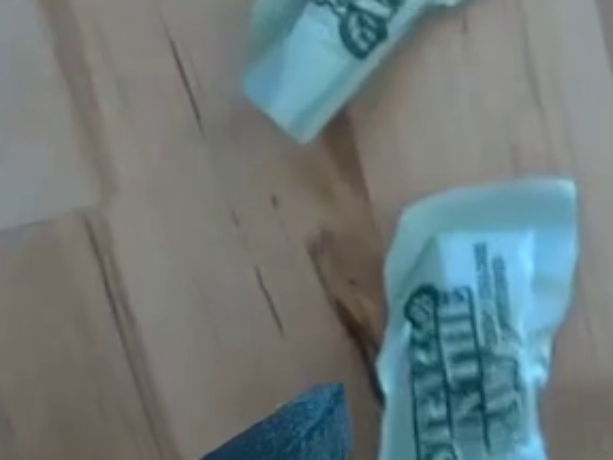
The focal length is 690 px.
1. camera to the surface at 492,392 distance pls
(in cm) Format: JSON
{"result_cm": 10.7}
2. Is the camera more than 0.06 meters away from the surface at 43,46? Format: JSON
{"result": true}
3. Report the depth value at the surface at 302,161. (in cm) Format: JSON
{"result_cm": 12.4}
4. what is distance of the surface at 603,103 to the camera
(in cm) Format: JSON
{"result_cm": 10.7}
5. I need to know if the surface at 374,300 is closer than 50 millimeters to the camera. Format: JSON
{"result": false}
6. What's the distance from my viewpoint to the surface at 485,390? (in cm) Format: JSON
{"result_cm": 10.7}
